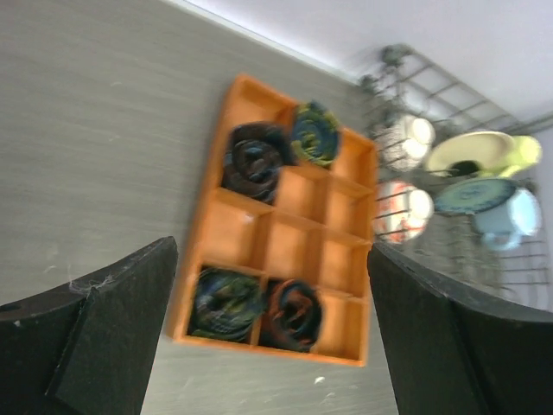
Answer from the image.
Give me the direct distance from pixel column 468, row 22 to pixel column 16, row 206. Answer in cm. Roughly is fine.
67 cm
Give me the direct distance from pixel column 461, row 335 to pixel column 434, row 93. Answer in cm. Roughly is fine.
73 cm
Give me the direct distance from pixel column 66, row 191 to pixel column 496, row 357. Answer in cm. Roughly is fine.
41 cm
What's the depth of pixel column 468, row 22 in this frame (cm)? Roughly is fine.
53 cm
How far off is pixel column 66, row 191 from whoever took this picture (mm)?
365 mm
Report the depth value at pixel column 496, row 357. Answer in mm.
64 mm
